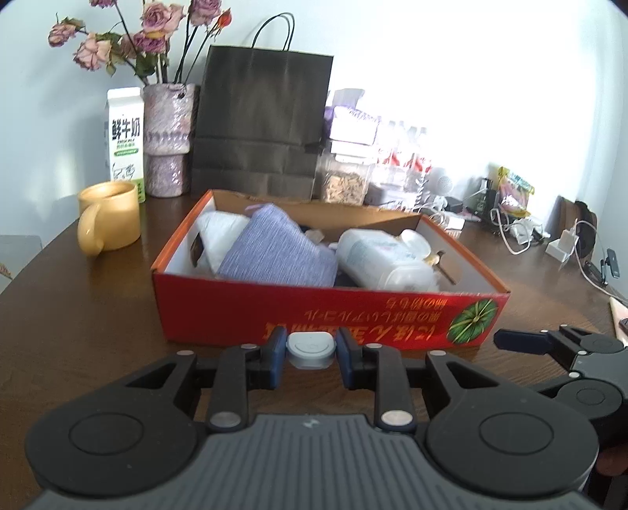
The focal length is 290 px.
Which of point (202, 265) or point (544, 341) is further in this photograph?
point (202, 265)

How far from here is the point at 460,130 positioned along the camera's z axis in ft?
2.31

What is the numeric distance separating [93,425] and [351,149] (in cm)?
58.0

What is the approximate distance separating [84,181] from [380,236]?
752mm

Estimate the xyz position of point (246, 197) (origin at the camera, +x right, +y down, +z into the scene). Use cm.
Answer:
(-9.2, -9.0, 39.8)

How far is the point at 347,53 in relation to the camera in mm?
566

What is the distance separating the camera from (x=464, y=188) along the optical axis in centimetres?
79.5

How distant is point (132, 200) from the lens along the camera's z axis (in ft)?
1.13

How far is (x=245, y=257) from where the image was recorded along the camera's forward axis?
0.24 metres

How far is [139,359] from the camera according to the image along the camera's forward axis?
20.2cm

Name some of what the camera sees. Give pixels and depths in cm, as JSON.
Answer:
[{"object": "black paper bag", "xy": [261, 118], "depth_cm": 52.5}, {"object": "red cardboard box", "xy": [236, 314], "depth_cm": 21.4}, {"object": "small pale grey case", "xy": [310, 350], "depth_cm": 12.5}, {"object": "yellow mug", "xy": [110, 220], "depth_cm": 31.8}, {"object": "lavender knit pouch", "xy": [275, 251], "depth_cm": 25.8}, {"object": "dark wood table", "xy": [79, 314], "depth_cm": 22.5}]

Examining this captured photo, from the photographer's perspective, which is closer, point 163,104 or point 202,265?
point 202,265

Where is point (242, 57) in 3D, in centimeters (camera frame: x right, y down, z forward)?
(-13.7, -40.1, 46.3)

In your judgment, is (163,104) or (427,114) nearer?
(163,104)

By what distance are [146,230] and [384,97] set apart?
613mm

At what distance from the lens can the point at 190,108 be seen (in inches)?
19.37

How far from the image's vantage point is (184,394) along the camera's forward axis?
7.3 centimetres

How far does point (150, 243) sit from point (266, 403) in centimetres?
29.9
